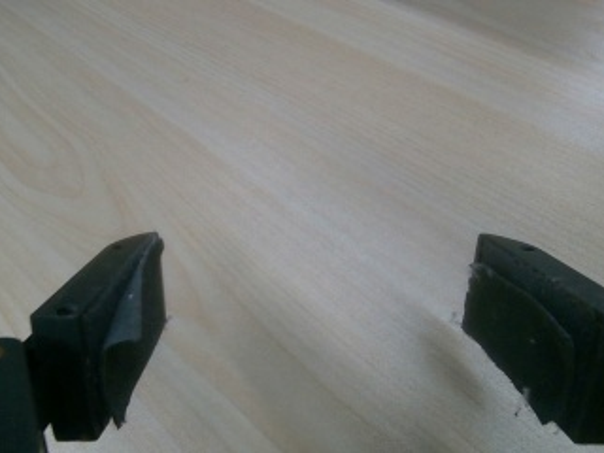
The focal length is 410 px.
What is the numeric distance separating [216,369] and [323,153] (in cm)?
8.3

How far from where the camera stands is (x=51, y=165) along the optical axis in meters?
0.165

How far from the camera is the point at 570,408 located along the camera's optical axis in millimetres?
68

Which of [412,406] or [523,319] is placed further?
[412,406]

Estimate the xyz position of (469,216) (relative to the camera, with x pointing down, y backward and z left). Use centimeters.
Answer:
(-0.3, -13.3, -5.3)

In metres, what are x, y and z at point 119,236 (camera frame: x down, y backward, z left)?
(0.004, -0.143, 0.065)

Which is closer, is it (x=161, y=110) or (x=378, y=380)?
(x=378, y=380)

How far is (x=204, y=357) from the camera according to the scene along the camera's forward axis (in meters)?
0.118

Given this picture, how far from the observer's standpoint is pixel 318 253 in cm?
13.2

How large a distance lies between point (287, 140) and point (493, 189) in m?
0.074

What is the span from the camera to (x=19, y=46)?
213mm

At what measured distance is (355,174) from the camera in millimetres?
146

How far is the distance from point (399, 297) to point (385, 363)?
0.064 ft

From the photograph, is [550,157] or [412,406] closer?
[412,406]

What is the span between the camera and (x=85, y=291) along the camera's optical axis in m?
0.067

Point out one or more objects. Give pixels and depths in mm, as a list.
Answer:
- pale wooden table (331, 142): 154 mm

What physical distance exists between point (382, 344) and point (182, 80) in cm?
14.2

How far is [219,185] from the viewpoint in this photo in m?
0.150
